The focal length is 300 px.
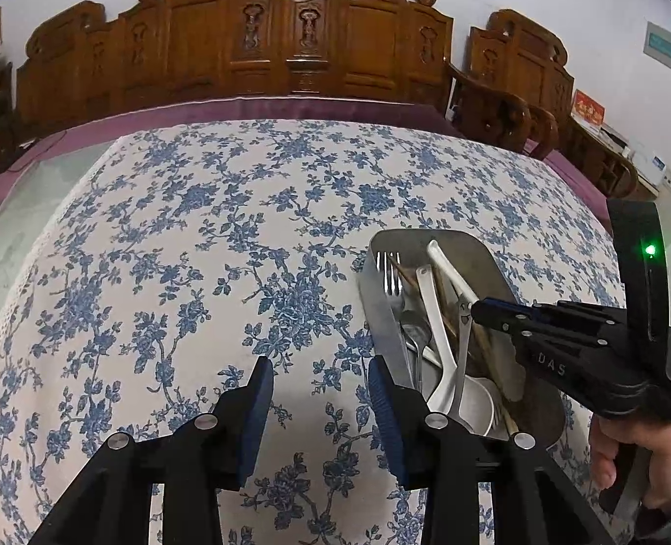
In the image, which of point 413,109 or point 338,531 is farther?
point 413,109

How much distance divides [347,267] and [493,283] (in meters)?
0.144

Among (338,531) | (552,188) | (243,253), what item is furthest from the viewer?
(552,188)

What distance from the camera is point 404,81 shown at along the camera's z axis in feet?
3.449

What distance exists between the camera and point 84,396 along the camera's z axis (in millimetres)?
171

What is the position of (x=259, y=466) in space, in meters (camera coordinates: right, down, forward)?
(-0.050, 0.131, 0.170)

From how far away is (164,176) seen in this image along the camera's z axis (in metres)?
0.384

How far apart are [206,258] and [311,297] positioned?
114mm

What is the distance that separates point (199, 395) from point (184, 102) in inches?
46.73

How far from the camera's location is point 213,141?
0.463 meters

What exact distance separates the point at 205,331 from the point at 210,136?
0.407 m

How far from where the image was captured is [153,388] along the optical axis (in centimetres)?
19.2

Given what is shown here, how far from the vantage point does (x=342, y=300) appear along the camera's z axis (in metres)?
0.273

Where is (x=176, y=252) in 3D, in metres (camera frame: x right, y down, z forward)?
(-0.167, -0.023, 0.286)

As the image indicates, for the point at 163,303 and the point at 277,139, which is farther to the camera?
the point at 277,139

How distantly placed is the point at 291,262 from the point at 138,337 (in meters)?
0.162

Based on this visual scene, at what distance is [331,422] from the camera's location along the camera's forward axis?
199 millimetres

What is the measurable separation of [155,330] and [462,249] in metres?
0.298

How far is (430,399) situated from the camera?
21.0 centimetres

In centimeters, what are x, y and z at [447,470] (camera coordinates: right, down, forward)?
(2.8, 4.8, 5.9)

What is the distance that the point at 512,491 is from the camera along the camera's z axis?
0.168 ft

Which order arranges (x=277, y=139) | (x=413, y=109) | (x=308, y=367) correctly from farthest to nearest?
1. (x=413, y=109)
2. (x=277, y=139)
3. (x=308, y=367)

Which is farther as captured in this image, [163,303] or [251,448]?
[163,303]
